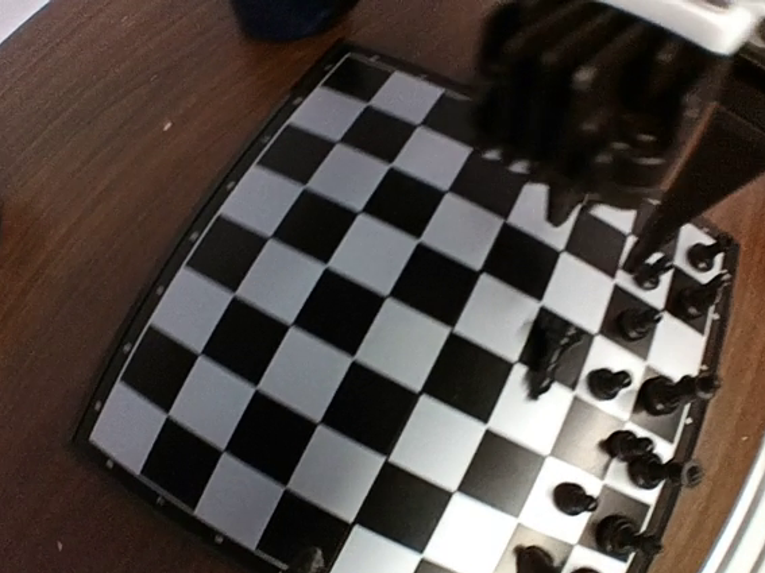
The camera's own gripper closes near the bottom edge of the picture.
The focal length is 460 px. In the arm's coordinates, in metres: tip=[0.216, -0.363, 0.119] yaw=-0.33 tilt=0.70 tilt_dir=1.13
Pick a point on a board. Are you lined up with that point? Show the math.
Board: pixel (313, 384)
Going straight down, the gripper lands at: (401, 521)
Offset right in the image ~ -0.038 m
Offset up in the image ~ 0.058 m
Image right, in the arm's axes = (cos(yaw), sin(yaw)) = (cos(-0.33), sin(-0.33)) = (0.946, -0.324)
Image up, in the arm's axes = (-sin(yaw), cos(yaw)) = (0.324, 0.946)
Move = offset right * image right + offset up * image up = -0.038 * (0.946, -0.324) + 0.058 * (0.324, 0.946) = (-0.017, 0.067) m
New position = tip + move = (0.216, -0.363) + (-0.017, 0.067) = (0.199, -0.296) m
Length of the move = sqrt((-0.017)**2 + 0.067**2) = 0.069 m
Lined up (within 0.02 m)? 0.069 >= 0.02, so no
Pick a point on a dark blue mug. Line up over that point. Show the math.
Dark blue mug: pixel (265, 19)
Going straight down, the gripper lands at: (401, 521)
Offset right in the image ~ -0.093 m
Offset up in the image ~ 0.283 m
Image right, in the arm's axes = (cos(yaw), sin(yaw)) = (cos(-0.33), sin(-0.33)) = (0.946, -0.324)
Image up, in the arm's axes = (-sin(yaw), cos(yaw)) = (0.324, 0.946)
Move = offset right * image right + offset up * image up = -0.093 * (0.946, -0.324) + 0.283 * (0.324, 0.946) = (0.004, 0.298) m
New position = tip + move = (0.216, -0.363) + (0.004, 0.298) = (0.220, -0.065) m
Length of the move = sqrt(0.004**2 + 0.298**2) = 0.298 m
Lined up before the move (within 0.02 m)? 0.298 >= 0.02, so no
